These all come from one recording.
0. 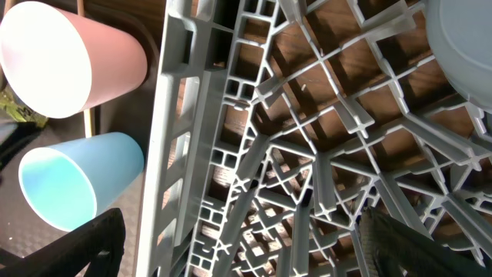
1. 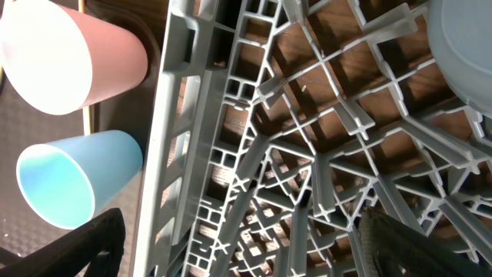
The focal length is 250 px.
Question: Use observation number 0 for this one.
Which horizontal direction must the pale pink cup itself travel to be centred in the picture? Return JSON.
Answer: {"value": "right"}

